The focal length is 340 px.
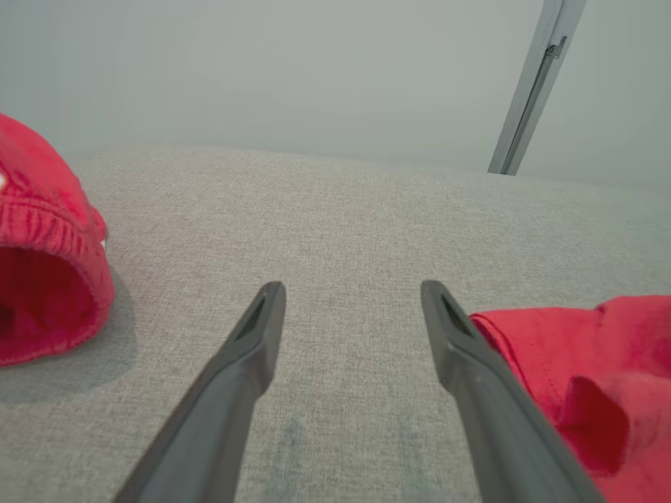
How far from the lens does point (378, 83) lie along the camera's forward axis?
592 millimetres

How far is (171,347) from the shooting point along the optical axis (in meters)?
0.18

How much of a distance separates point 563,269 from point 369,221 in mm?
147

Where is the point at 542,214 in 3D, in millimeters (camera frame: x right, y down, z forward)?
(190, -33, 302)

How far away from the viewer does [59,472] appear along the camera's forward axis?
13.7 cm

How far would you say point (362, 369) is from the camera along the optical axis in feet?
0.56

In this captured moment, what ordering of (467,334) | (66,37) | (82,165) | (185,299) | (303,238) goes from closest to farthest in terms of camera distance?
1. (467,334)
2. (185,299)
3. (303,238)
4. (82,165)
5. (66,37)

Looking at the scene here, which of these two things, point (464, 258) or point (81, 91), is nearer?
point (464, 258)

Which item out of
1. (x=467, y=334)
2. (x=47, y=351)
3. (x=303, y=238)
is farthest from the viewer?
(x=303, y=238)

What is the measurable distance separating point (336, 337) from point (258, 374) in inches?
4.25

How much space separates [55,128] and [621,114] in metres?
1.08

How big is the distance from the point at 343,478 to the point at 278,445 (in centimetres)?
2.9

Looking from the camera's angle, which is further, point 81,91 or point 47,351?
point 81,91

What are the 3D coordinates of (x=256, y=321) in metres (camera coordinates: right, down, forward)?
(-0.020, 0.018, 0.090)

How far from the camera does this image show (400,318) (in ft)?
0.65

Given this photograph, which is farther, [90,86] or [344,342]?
[90,86]

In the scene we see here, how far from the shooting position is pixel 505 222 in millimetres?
287

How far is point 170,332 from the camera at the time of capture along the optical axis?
186 millimetres

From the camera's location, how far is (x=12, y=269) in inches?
7.35

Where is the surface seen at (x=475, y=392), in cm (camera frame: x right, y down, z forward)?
(2.9, 2.9, 6.9)

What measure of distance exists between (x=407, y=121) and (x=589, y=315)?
1.731 ft

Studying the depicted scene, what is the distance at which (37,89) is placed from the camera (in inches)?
24.89

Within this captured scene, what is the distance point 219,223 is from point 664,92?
2.580 feet
